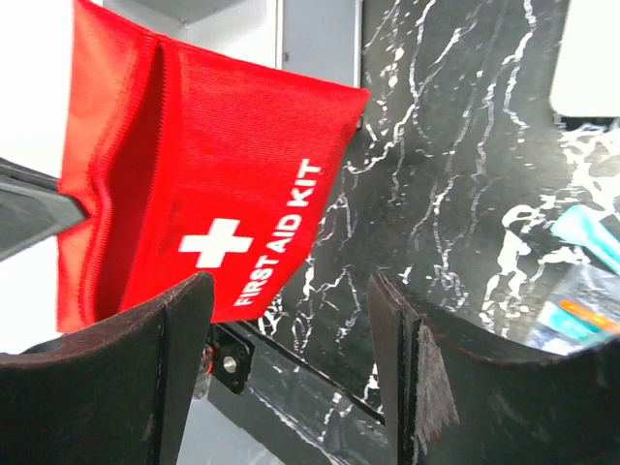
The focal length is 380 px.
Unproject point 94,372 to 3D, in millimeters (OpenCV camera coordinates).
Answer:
(-37, 23, 65)

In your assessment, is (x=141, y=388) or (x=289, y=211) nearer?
(x=141, y=388)

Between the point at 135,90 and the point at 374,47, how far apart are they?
0.245 metres

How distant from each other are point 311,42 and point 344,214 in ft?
0.487

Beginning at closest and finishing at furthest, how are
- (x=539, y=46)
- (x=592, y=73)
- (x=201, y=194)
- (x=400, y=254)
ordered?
(x=201, y=194)
(x=592, y=73)
(x=539, y=46)
(x=400, y=254)

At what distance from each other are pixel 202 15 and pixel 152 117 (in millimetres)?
361

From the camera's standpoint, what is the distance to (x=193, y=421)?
51.9 cm

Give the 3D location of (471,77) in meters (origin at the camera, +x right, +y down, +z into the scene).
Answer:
(0.120, -0.119, 0.282)

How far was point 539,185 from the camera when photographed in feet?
0.858

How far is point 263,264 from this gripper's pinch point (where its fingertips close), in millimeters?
81

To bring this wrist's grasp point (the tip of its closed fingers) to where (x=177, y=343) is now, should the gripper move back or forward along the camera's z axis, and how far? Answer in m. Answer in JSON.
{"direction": "back", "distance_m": 0.042}

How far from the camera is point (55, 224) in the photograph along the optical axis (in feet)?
0.576

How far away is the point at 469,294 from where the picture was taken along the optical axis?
29.3 cm

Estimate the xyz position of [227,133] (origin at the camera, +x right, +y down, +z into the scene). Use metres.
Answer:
(-0.036, -0.044, 0.163)

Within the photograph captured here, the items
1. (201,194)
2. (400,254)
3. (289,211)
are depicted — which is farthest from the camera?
(400,254)

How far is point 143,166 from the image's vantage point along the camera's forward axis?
163 millimetres

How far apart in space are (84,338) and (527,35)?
31.1 centimetres

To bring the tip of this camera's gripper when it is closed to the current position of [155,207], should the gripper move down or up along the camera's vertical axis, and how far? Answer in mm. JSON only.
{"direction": "up", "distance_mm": 29}

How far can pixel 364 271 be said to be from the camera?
0.346 metres

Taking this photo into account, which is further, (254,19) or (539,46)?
(254,19)

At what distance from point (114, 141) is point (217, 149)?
4.0 centimetres

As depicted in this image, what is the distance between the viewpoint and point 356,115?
19.8cm

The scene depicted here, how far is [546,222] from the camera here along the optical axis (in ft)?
0.854

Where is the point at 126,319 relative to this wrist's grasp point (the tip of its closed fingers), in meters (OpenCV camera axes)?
(-0.038, 0.004, -0.055)

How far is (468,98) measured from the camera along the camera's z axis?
0.285m

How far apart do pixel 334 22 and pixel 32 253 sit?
0.582 m

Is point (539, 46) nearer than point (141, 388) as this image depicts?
No
